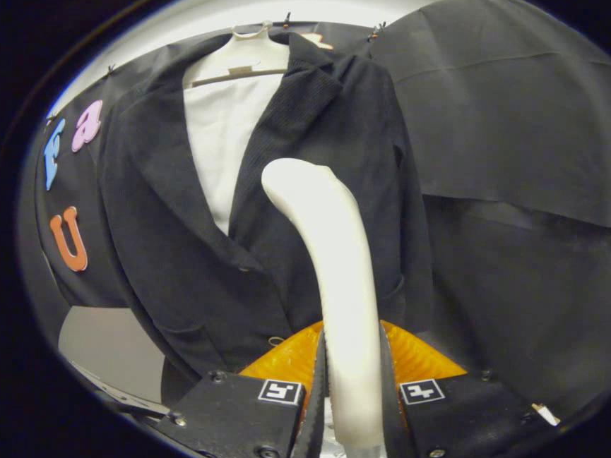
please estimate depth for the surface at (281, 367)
87 millimetres
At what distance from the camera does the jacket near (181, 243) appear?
205 millimetres
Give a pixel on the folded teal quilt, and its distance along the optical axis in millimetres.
Folded teal quilt not visible
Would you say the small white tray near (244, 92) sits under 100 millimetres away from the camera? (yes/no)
Not in frame
